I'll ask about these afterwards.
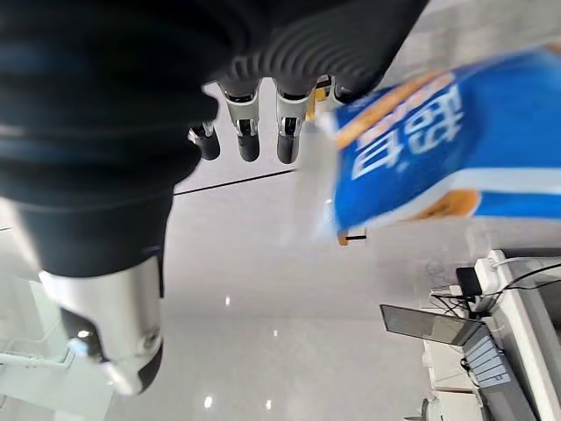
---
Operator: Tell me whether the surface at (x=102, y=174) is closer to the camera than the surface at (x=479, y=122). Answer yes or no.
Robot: Yes.
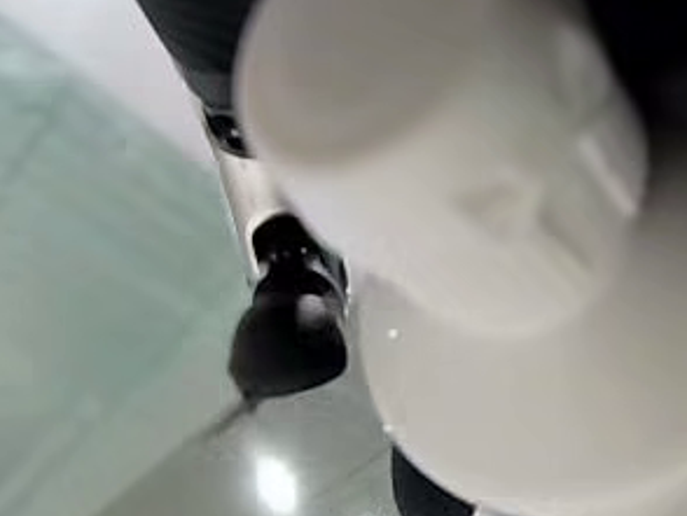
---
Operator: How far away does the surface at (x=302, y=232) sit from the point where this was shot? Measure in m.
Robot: About 0.139 meters.
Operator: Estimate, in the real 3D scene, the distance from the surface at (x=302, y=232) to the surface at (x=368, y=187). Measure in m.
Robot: About 0.076 meters.
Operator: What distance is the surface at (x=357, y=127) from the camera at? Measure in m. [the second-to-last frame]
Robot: About 0.102 meters.
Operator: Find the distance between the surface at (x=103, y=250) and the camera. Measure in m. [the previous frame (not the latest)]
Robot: About 0.068 meters.
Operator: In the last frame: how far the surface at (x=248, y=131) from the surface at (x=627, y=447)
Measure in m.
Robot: About 0.050 meters.
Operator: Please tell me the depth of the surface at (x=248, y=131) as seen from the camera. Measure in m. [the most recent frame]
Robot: About 0.071 meters.
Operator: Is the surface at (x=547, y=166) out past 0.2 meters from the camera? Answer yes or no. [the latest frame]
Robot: No.
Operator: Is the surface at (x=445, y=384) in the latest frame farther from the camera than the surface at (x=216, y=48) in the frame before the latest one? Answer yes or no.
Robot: Yes.
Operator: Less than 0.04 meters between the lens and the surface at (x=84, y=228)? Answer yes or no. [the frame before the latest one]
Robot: No.
